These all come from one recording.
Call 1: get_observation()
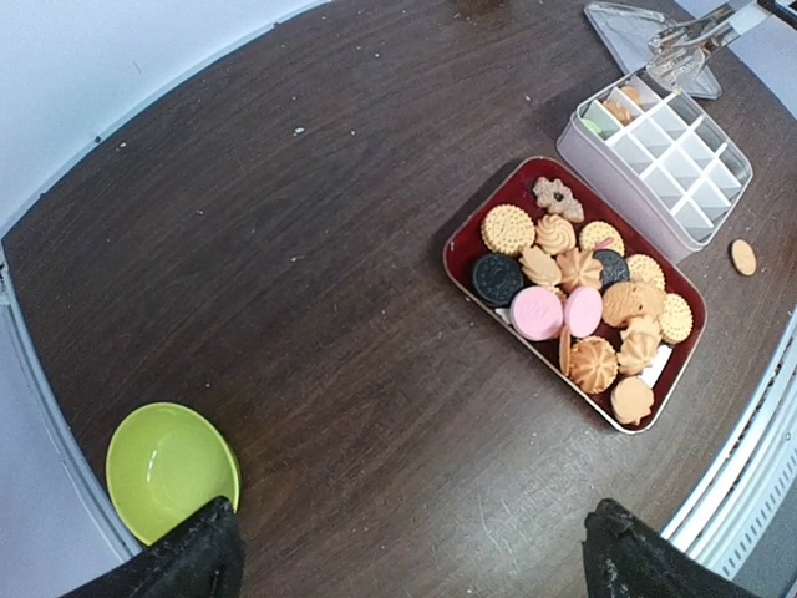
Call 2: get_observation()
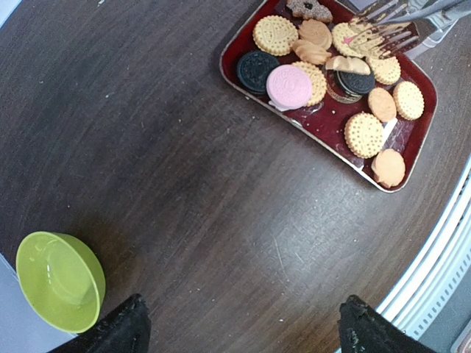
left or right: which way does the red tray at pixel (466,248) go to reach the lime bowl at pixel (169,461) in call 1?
Left.
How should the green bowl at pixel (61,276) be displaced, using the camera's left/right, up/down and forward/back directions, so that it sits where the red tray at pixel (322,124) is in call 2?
Right by 29.3 centimeters / up by 16.9 centimeters / forward by 2.1 centimeters.
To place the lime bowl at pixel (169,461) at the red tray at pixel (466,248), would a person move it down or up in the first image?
Up.
